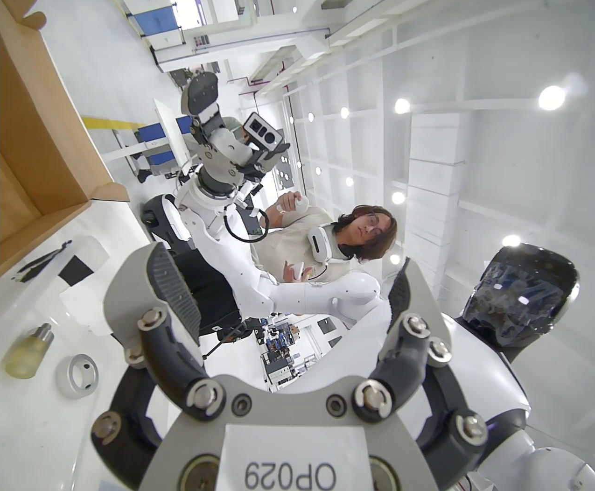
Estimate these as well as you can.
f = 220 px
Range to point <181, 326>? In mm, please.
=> 81 mm
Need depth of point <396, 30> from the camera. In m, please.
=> 3.38 m
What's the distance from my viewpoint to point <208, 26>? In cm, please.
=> 418 cm
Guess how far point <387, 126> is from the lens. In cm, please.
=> 417 cm
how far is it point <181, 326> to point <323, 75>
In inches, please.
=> 257 in
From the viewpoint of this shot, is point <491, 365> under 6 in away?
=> nope
